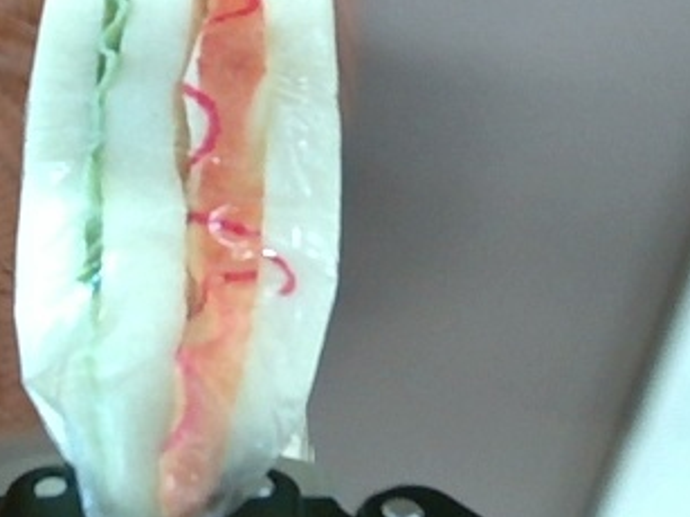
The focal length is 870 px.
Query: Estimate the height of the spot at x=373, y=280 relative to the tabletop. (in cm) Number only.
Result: 0.0
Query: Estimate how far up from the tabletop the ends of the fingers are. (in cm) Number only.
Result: 17.3
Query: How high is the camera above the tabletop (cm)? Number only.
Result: 31.7
